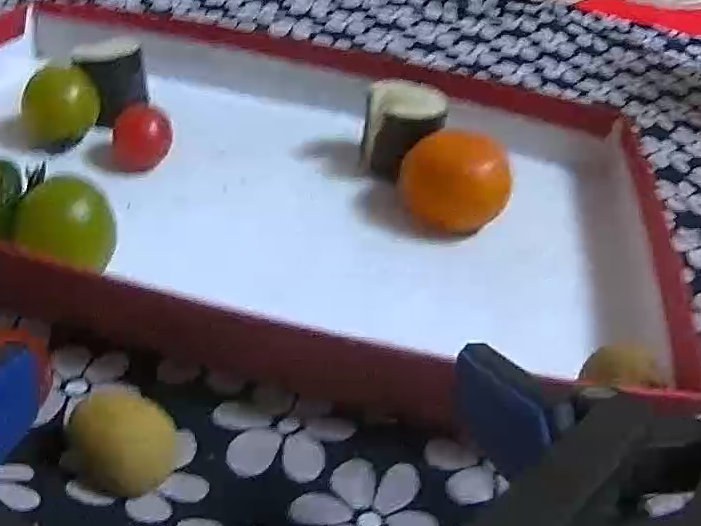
To get the red-rimmed white tray at x=300, y=338 over to the red tomato at x=142, y=138, would it have to go right or left in the image? Answer: Left.
Give the horizontal direction the yellow fruit at x=122, y=440 has to move in to be centred in the image. Answer: Right.
Based on the photo, is the red tomato at x=142, y=138 too wide to grip with fingers that open to 56 millimetres? Answer: No.
Using the red-rimmed white tray at x=300, y=338 as the baseline, is the red tomato at x=142, y=138 closer to the camera or farther from it? Answer: Farther.
To be placed on the yellow fruit at x=122, y=440, does the red tomato at x=142, y=138 have to go down or up in the frame? Answer: Down.
So to get the yellow fruit at x=122, y=440 to the red tomato at x=142, y=138, are we moving it closer to the camera or farther from the camera? Answer: Farther.
